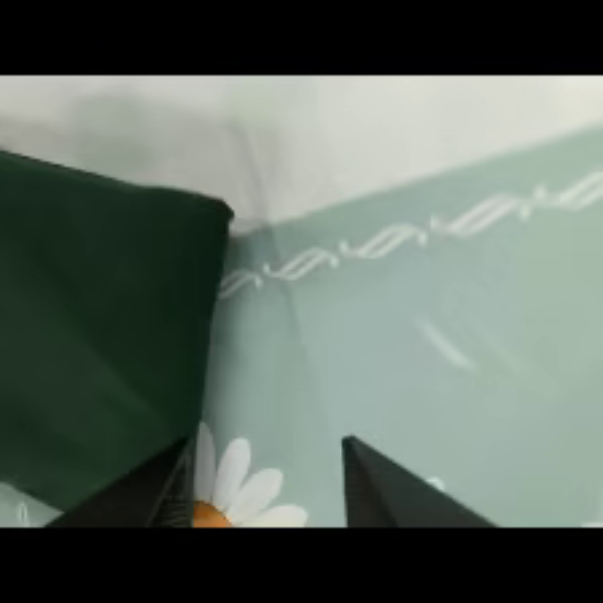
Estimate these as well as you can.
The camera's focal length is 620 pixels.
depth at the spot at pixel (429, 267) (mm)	229
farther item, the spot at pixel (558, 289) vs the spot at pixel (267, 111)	spot at pixel (267, 111)
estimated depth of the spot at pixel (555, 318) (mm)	210
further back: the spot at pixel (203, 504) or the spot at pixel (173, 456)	spot at pixel (203, 504)
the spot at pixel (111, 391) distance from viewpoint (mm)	307
